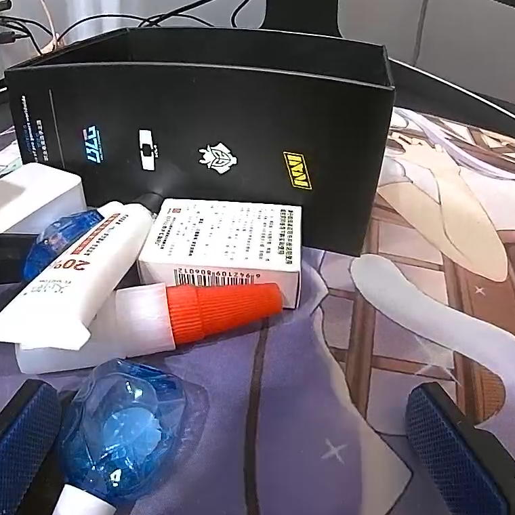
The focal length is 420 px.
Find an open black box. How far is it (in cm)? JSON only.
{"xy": [203, 125], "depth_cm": 15.5}
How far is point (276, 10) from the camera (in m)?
0.440
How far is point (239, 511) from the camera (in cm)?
9.3
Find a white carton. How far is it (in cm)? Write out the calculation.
Location: (230, 240)
Endpoints: (143, 246), (301, 257)
Size in pixels = sqrt((301 - 143)^2 + (257 - 246)^2) = 158 px
Actual size ≈ 5.5 cm
Depth = focal length * actual size / size in pixels = 420 * 5.5 / 158 = 14.6 cm
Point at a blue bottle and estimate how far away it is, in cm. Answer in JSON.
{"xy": [56, 240], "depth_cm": 14.4}
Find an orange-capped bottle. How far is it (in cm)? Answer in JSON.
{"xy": [216, 314], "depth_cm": 12.7}
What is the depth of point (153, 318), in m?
0.119
